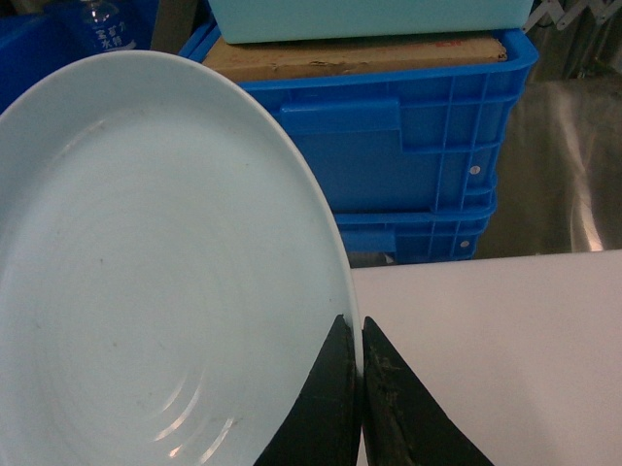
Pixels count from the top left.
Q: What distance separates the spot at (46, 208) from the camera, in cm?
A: 14.9 centimetres
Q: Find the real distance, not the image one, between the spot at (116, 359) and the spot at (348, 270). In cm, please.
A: 9.4 centimetres
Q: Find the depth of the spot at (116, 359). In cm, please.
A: 13.4 centimetres
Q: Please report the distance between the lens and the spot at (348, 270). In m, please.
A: 0.093 metres
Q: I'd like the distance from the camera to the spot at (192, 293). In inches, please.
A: 4.9 inches
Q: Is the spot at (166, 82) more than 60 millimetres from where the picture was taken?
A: yes
